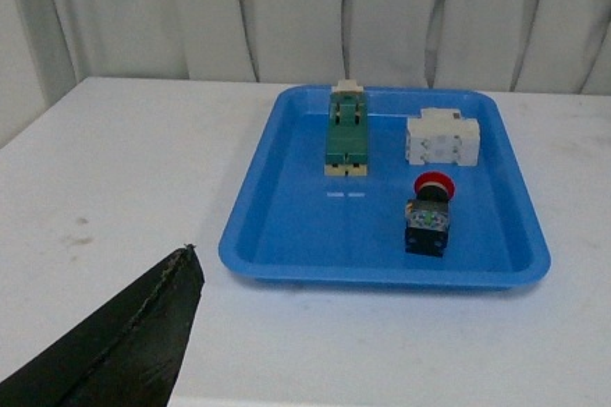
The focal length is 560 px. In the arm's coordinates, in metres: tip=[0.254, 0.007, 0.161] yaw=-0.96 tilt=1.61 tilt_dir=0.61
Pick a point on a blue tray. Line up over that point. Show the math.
Blue tray: pixel (288, 229)
Going straight down, the gripper lands: below the image
Gap right in the image ≈ -0.072 m
Gap up in the image ≈ 0.325 m
Image right, in the arm's axes = (cos(yaw), sin(yaw)) = (cos(-0.96), sin(-0.96)) = (0.574, -0.819)
Image up, in the arm's axes = (-sin(yaw), cos(yaw)) = (0.819, 0.574)
Move = gap right × image right + gap up × image up = -0.072 × (0.574, -0.819) + 0.325 × (0.819, 0.574) = (0.225, 0.246) m
Target = tip + move = (0.254, 0.007) + (0.225, 0.246) = (0.479, 0.253) m
Distance to move = √(0.225² + 0.246²) = 0.333 m
Lined up before moving (within 0.02 m)? 0.333 ≥ 0.02, so no
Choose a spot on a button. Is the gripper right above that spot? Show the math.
Button: pixel (429, 212)
Going straight down, the gripper lands: below the image
Gap right in the image ≈ 0.050 m
Gap up in the image ≈ 0.309 m
Image right, in the arm's axes = (cos(yaw), sin(yaw)) = (cos(-0.96), sin(-0.96)) = (0.574, -0.819)
Image up, in the arm's axes = (-sin(yaw), cos(yaw)) = (0.819, 0.574)
Move = gap right × image right + gap up × image up = 0.050 × (0.574, -0.819) + 0.309 × (0.819, 0.574) = (0.282, 0.136) m
Target = tip + move = (0.254, 0.007) + (0.282, 0.136) = (0.536, 0.143) m
Distance to move = √(0.282² + 0.136²) = 0.313 m
Lined up (within 0.02 m)? 0.313 ≥ 0.02, so no
